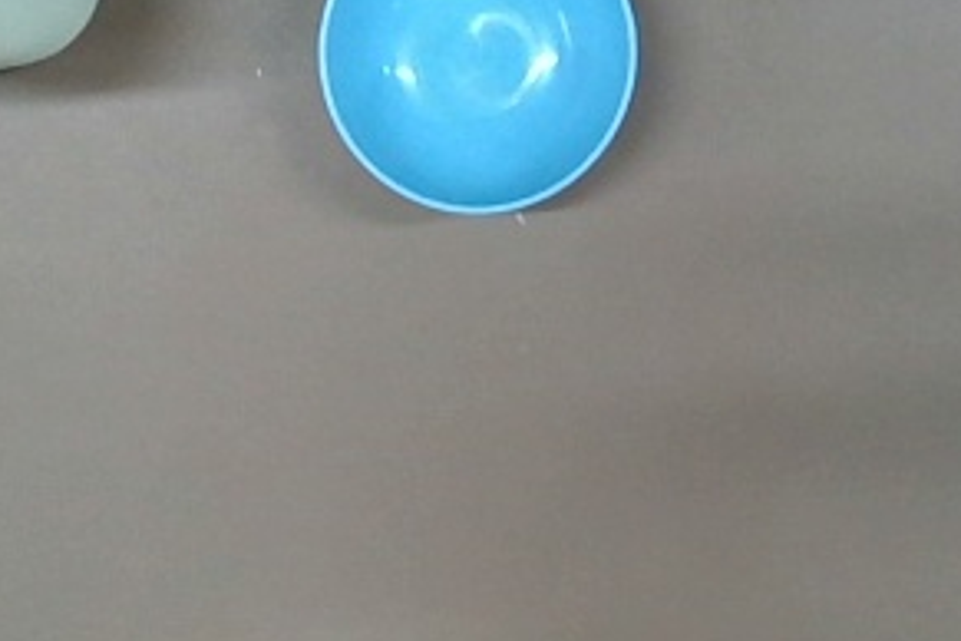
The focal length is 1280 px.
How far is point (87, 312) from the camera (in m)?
0.62
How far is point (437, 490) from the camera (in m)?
0.63
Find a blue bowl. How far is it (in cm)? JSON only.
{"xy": [480, 41], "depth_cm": 57.4}
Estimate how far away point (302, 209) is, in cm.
61.1
